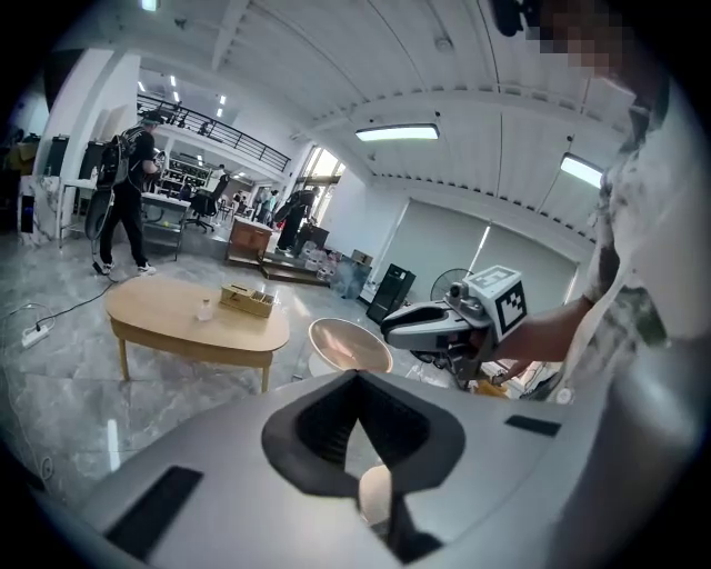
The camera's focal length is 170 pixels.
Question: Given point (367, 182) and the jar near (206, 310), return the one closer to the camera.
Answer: the jar near (206, 310)

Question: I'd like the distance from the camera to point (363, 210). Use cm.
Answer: approximately 403.0 centimetres

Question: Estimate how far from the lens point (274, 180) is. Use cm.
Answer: approximately 673.4 centimetres

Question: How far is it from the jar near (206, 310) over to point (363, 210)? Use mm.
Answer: approximately 4033 millimetres

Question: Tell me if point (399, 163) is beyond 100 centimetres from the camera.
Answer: yes

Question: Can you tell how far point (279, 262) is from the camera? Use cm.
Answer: approximately 318.7 centimetres

